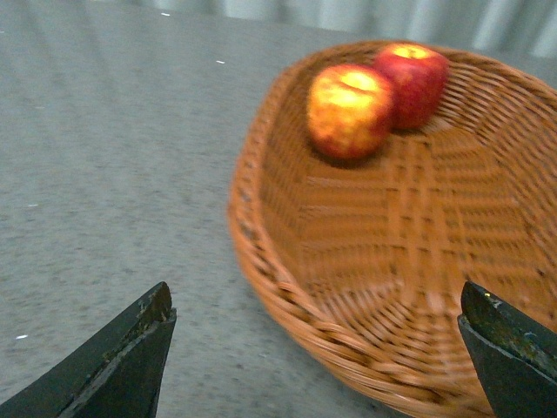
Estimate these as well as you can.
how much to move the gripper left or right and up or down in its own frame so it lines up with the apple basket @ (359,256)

4.4 centimeters right / 6.9 centimeters down.

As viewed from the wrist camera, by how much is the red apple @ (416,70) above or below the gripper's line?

3.0 centimeters up.

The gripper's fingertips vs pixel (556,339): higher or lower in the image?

Higher.

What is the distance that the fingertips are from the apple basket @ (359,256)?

About 13.4 centimeters.

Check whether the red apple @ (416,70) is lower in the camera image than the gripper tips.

No.

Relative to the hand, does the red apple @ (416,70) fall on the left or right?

Right.

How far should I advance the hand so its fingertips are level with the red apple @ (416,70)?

About 22.9 centimeters.

